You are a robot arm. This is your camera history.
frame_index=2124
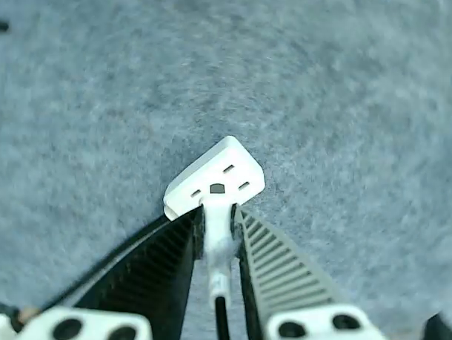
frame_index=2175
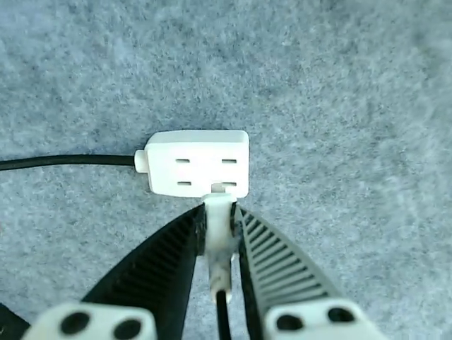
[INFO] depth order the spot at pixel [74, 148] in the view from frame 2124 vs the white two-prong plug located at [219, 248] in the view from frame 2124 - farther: The spot at pixel [74, 148] in the view from frame 2124.
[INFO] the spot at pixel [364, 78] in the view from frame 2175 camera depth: 154 mm.
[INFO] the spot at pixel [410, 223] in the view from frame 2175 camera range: 194 mm.
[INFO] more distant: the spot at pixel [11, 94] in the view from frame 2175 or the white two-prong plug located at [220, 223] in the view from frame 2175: The spot at pixel [11, 94] in the view from frame 2175.
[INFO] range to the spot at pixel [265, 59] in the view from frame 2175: 149 mm.
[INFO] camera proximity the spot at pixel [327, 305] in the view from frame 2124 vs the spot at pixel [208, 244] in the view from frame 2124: The spot at pixel [327, 305] in the view from frame 2124.
